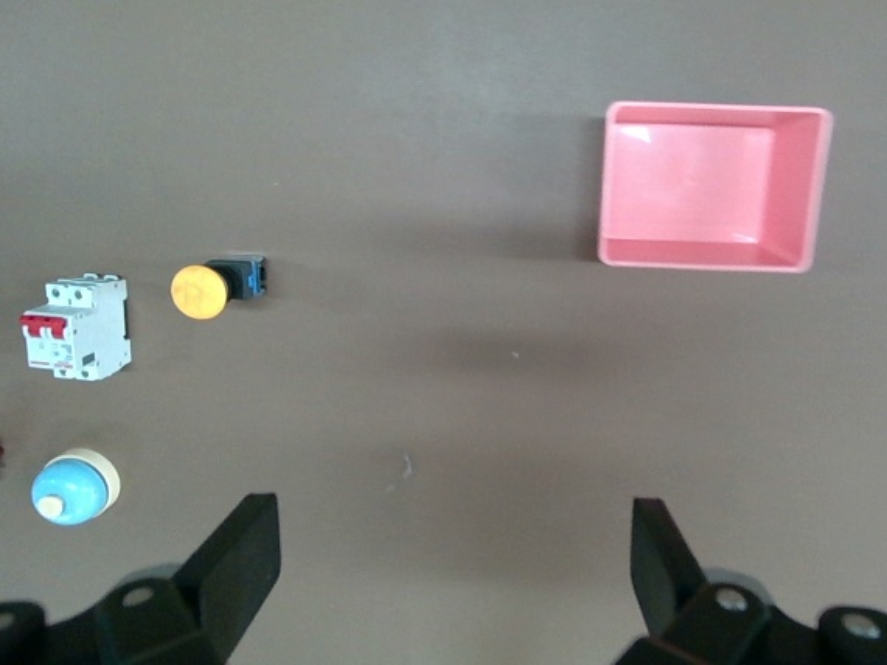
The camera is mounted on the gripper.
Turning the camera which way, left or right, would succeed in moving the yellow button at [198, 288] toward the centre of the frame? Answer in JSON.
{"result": "left"}
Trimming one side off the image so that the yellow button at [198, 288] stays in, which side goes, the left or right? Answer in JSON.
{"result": "right"}
